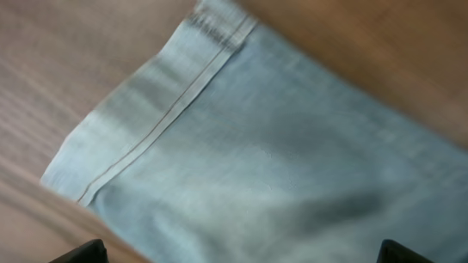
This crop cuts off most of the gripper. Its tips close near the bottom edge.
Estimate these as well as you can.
Operator: how much to nudge the hand left or right for the denim
Measure in cm.
Robot: 0.2cm to the left.
Operator: How far does the arm still need to advance before the fingertips are even with the denim in cm?
Robot: About 10.8cm.
